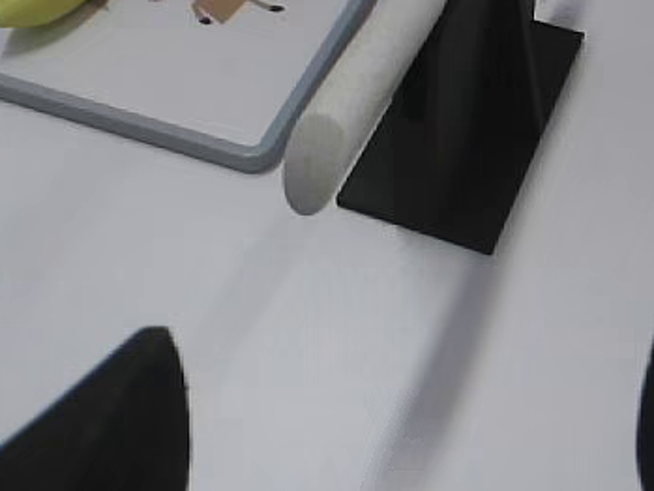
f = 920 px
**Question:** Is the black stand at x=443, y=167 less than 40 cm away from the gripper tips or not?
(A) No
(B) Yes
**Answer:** (B)

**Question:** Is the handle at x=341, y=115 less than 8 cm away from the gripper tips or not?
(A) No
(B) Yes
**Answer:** (A)

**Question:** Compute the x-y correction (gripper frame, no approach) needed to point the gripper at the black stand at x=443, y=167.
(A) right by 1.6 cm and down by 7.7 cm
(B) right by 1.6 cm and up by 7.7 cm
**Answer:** (A)

